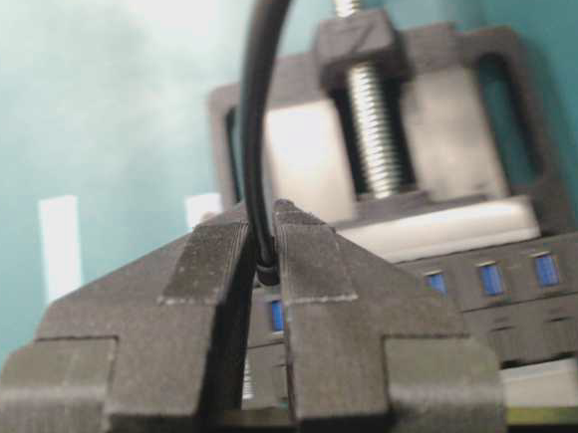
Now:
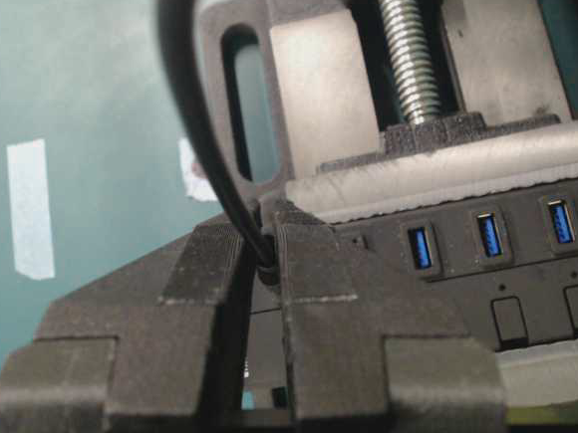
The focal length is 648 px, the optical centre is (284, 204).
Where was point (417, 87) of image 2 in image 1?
[381, 167]
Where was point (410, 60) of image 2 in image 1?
[376, 144]
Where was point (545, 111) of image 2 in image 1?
[485, 187]
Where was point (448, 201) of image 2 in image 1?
[404, 261]
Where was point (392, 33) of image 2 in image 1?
[361, 120]
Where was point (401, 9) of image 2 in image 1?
[370, 101]
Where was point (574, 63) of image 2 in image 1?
[513, 144]
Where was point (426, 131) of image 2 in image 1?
[389, 204]
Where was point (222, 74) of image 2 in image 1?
[225, 145]
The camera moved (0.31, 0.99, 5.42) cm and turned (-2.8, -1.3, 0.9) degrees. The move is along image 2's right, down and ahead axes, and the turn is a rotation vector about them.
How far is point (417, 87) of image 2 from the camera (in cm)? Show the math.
Match in image 1: (381, 167)
Lens distortion: small
Without the rotation = (381, 167) rotated by (2.8, 1.3, -0.9) degrees = (396, 133)
Shift in y = 133 − 87 = 46 px
Pixels from centre = 133 − 204 = -71 px
Depth = (focal length × move down − pixels from centre × move ahead) / shift = (648 × 0.99 − (-71) × 5.42) / 46 = (641.52 − (-384.82)) / 46 = 1026.34 / 46 = 22.3 cm
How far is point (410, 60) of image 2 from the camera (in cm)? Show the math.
Match in image 1: (376, 144)
Lens distortion: small
Without the rotation = (376, 144) rotated by (2.8, 1.3, -0.9) degrees = (390, 110)
Shift in y = 110 − 60 = 50 px
Pixels from centre = 110 − 204 = -94 px
Depth = (focal length × move down − pixels from centre × move ahead) / shift = (648 × 0.99 − (-94) × 5.42) / 50 = (641.52 − (-509.48)) / 50 = 1151 / 50 = 23.0 cm
